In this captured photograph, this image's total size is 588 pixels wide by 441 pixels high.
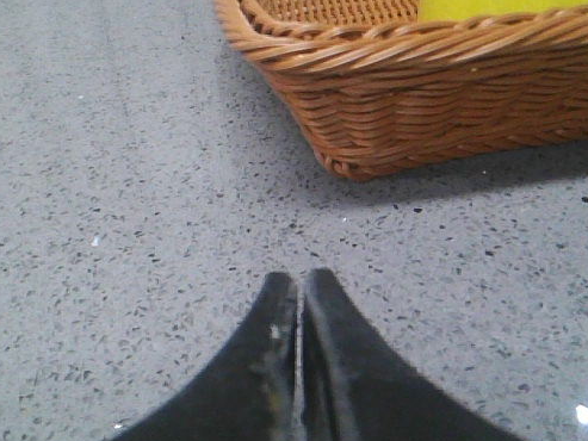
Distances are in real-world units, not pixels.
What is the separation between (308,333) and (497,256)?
0.115m

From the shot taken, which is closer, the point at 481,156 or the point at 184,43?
the point at 481,156

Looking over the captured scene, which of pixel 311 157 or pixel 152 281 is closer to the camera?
pixel 152 281

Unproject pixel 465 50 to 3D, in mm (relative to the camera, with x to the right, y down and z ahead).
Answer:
(48, -47, 160)

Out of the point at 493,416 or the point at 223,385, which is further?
the point at 493,416

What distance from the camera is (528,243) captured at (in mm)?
194

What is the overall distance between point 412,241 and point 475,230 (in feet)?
0.073

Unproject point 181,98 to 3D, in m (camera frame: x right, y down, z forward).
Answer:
(-0.056, -0.060, 0.287)

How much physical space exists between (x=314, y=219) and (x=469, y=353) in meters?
0.071

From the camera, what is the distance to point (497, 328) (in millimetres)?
169

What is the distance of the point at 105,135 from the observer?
264 mm

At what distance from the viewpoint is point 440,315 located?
173mm

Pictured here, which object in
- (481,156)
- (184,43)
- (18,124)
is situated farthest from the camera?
(184,43)

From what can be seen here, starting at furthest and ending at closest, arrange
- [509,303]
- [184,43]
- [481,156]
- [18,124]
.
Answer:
[184,43] → [18,124] → [481,156] → [509,303]

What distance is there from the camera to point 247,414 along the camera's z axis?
0.214ft

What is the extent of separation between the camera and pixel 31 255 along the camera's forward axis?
0.204 metres

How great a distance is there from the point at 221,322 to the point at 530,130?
0.422 feet

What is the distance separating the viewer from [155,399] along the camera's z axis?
15.8 cm

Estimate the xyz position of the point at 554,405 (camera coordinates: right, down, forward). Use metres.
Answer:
(0.064, 0.045, 0.150)

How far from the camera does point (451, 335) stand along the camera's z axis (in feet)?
0.550

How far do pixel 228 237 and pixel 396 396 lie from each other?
0.141 m

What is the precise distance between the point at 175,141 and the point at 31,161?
0.061m

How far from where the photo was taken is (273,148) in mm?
247
